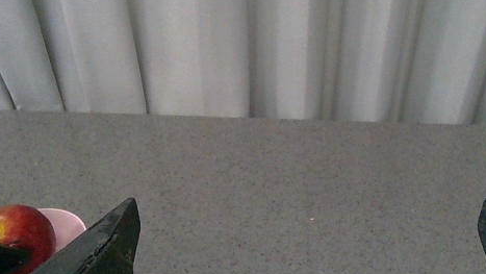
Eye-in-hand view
Q: Relative to the gripper, is the apple @ x=18, y=225 on the left? (yes/no)
A: Yes.
Q: Moving forward 5 inches along where it's aimed, does the hand stay short of the apple @ x=18, y=225? (yes/no)
A: Yes.
Q: Vertically, in the gripper's view, how far is the apple @ x=18, y=225 from the jaws' center line (inches)?
A: Down: 8.1 inches.
